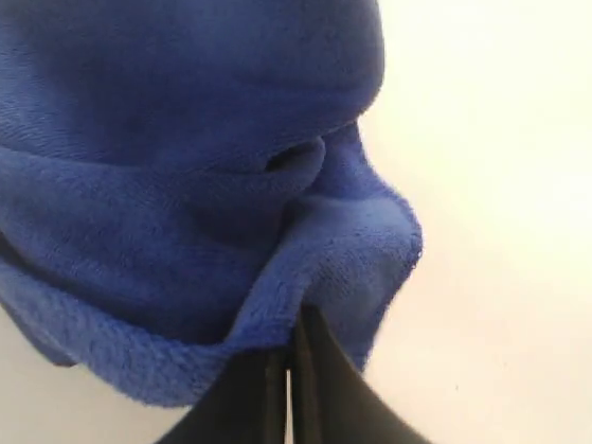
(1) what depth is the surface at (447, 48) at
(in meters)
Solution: 0.32 m
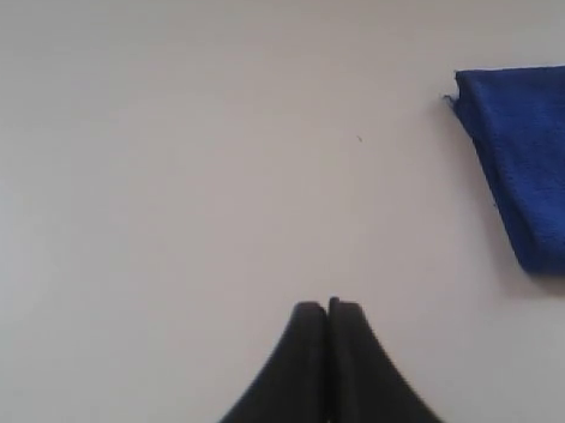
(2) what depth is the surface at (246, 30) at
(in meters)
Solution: 0.47 m
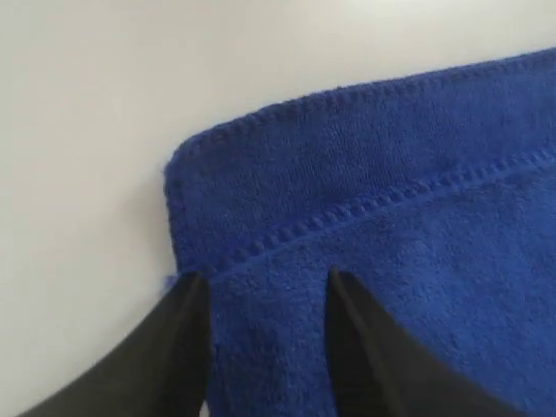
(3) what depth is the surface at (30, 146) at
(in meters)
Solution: 0.14 m
